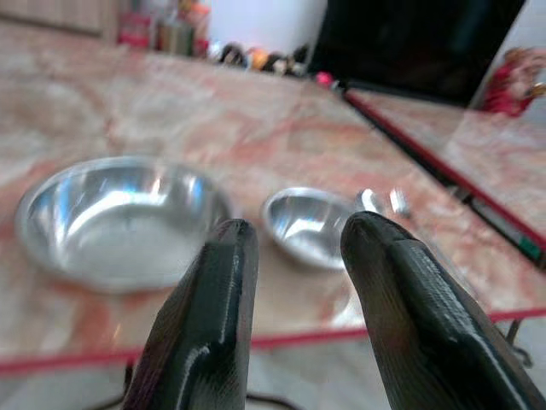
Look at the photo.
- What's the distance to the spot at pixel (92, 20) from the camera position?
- 95.3 centimeters
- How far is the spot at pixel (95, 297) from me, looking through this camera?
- 26.5 centimeters
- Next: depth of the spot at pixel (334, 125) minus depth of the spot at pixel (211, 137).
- 20.8 centimeters
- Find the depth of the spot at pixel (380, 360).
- 7.6 centimeters
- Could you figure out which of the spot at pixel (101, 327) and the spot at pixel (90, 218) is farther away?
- the spot at pixel (90, 218)
